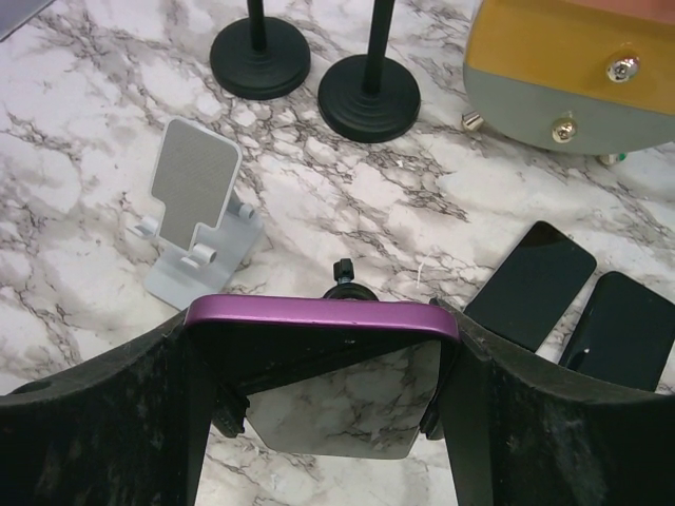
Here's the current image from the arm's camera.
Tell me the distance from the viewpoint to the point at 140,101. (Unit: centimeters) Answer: approx. 44 cm
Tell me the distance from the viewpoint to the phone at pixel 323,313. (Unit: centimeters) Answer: approx. 11 cm
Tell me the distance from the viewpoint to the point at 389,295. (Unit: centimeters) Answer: approx. 38 cm
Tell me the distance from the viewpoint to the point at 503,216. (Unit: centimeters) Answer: approx. 41 cm
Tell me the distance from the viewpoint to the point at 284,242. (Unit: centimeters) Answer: approx. 39 cm
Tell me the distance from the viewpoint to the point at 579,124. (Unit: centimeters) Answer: approx. 38 cm
